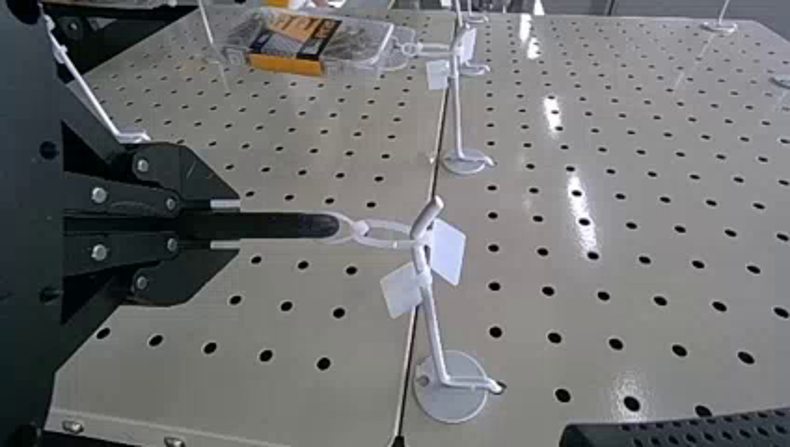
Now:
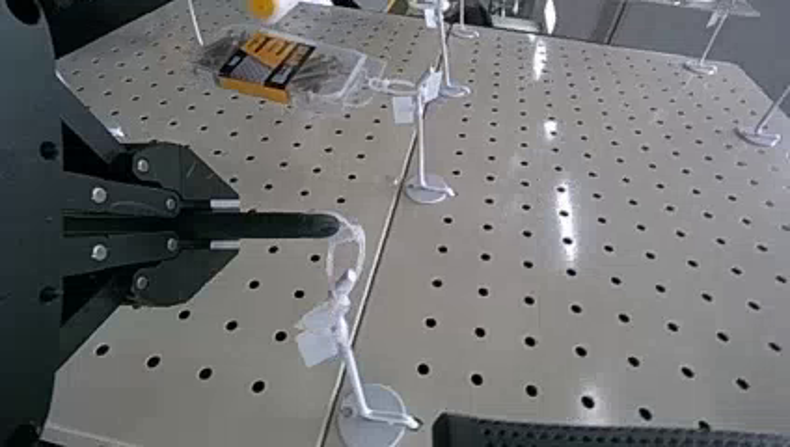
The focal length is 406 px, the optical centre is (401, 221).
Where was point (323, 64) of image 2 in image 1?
[351, 36]
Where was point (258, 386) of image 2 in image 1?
[323, 363]
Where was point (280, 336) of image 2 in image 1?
[338, 312]
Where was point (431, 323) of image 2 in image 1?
[495, 286]
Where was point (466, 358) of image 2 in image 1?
[539, 318]
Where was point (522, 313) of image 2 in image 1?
[589, 269]
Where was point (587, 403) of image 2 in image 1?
[681, 352]
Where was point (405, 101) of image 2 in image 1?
[438, 65]
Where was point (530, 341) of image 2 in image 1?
[603, 296]
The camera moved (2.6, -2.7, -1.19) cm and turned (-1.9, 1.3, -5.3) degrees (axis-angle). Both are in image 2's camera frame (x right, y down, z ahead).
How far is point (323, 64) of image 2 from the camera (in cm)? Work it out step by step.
In image 1: (351, 36)
Lens distortion: small
With the camera's turn undone = (351, 36) rotated by (1.9, -1.3, 5.3) degrees = (359, 15)
Parallax in y = 15 − 64 = -49 px
Pixels from centre = 15 − 221 = -206 px
Depth = (focal length × move down − pixels from centre × move ahead) ÷ parallax = (406 × (-2.7) − (-206) × (-1.19)) ÷ (-49) = (-1096.2 − 245.14) ÷ (-49) = -1341.34 ÷ (-49) = 27.4 cm
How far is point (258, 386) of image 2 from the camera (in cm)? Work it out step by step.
In image 1: (323, 363)
Lens distortion: small
With the camera's turn undone = (323, 363) rotated by (1.9, -1.3, 5.3) degrees = (302, 341)
Parallax in y = 341 − 386 = -45 px
Pixels from centre = 341 − 221 = 120 px
Depth = (focal length × move down − pixels from centre × move ahead) ÷ parallax = (406 × (-2.7) − 120 × (-1.19)) ÷ (-45) = (-1096.2 − (-142.8)) ÷ (-45) = -953.4 ÷ (-45) = 21.2 cm
